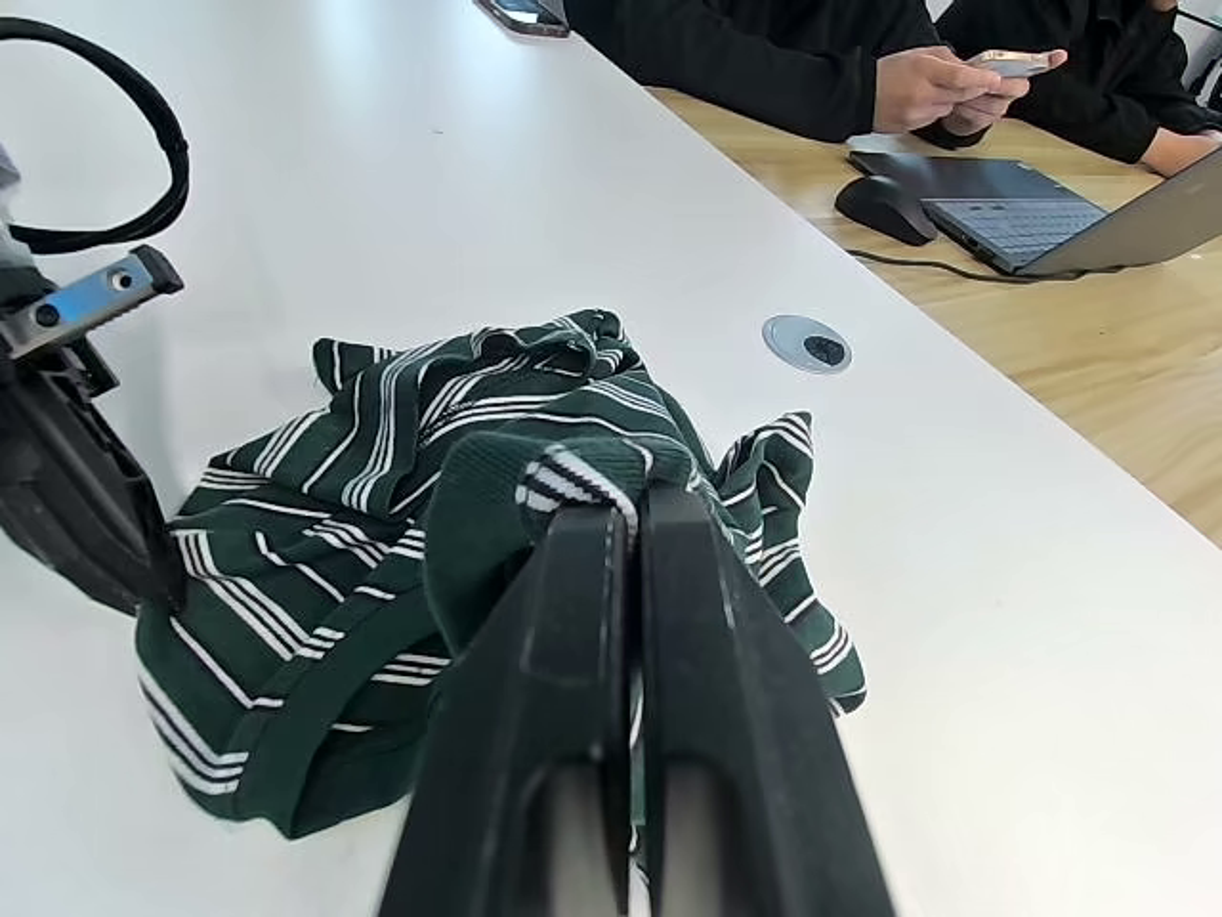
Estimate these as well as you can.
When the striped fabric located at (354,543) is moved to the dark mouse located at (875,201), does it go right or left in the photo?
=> Right
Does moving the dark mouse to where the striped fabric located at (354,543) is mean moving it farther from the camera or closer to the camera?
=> Closer
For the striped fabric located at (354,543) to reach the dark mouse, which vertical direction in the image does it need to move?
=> Up
